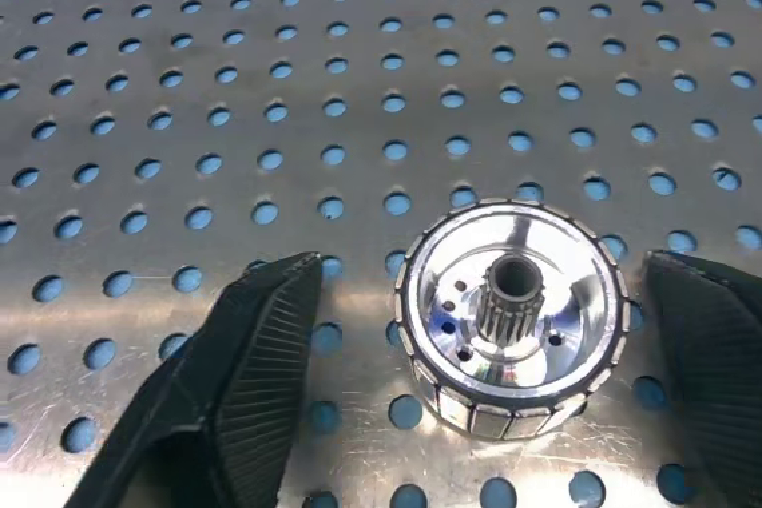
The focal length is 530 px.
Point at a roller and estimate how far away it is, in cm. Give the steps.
Pixel: (511, 318)
Opposite edges: (477, 203), (551, 430)
Size in the image = sqrt((551 - 477)^2 + (430 - 203)^2) = 239 px
Real size ≈ 4.2 cm
Distance = focal length * real size / size in the image = 530 * 4.2 / 239 = 9.3 cm
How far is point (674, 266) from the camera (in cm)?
9.4
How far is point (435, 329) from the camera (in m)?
0.09
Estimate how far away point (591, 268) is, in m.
0.10
